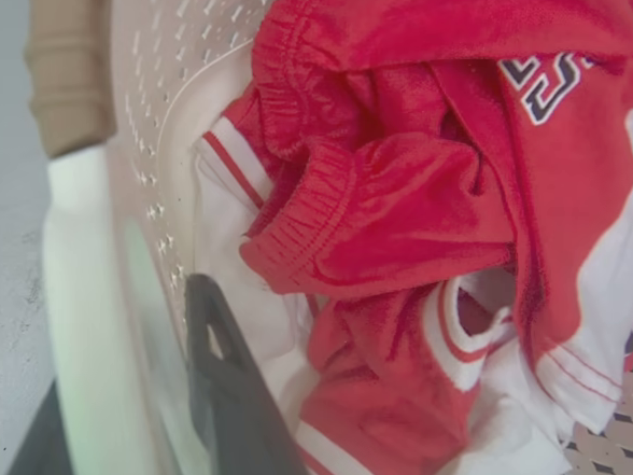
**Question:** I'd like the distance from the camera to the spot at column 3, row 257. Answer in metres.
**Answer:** 0.369 metres

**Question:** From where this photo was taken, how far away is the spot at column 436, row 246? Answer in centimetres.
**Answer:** 18.8 centimetres

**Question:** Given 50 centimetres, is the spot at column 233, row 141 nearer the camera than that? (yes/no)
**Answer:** yes

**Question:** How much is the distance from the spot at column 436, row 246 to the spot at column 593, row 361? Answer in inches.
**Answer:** 2.9 inches

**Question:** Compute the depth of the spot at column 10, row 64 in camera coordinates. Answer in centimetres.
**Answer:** 36.3 centimetres

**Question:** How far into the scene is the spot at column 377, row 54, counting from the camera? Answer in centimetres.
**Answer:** 17.8 centimetres

